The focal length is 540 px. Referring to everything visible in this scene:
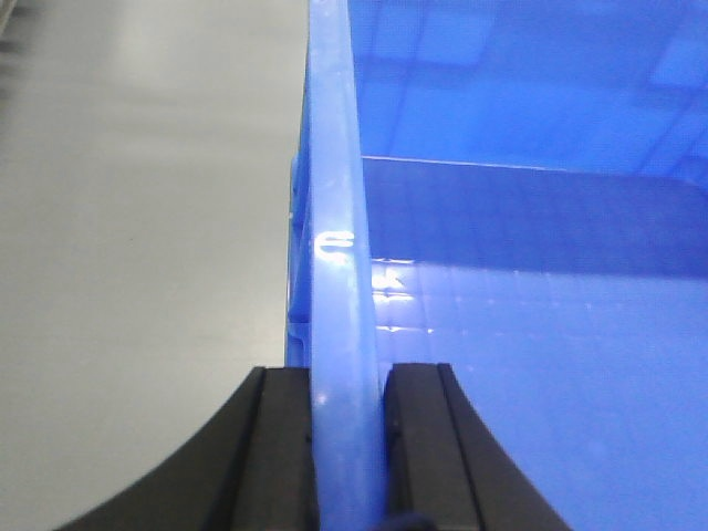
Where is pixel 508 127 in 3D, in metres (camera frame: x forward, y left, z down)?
(0.370, -0.113, -0.077)

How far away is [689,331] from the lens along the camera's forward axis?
0.34m

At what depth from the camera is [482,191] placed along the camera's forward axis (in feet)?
1.20

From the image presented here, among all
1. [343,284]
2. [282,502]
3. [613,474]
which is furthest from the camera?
[613,474]

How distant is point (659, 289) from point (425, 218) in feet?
0.52

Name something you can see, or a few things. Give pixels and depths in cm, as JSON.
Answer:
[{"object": "blue bin", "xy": [498, 332], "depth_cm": 31.0}]

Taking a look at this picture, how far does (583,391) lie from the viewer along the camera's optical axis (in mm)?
298

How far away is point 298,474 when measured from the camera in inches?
3.21

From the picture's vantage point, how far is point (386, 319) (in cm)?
31.2

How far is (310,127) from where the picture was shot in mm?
160

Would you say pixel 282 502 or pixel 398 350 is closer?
pixel 282 502

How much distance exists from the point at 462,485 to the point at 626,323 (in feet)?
0.99

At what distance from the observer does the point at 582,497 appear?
0.25 metres

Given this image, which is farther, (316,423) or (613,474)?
(613,474)

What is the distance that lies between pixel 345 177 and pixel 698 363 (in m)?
0.27

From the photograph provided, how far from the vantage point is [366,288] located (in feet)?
0.38

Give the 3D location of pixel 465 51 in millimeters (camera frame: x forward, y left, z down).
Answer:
(314, -71, -109)

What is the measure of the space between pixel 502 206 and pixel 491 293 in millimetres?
64
